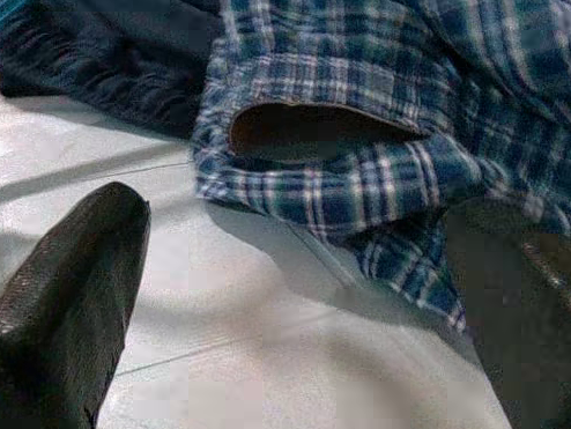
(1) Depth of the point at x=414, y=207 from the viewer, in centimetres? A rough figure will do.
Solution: Close to 15 cm.
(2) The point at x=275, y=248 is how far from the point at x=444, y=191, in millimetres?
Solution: ~69 mm
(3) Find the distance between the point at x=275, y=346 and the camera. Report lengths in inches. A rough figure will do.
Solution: 6 in, roughly.
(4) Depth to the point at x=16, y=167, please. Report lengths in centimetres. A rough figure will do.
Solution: That's 22 cm.
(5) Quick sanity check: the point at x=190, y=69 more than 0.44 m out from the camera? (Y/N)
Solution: N
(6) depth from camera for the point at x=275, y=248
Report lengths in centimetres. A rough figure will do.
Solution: About 19 cm from the camera.
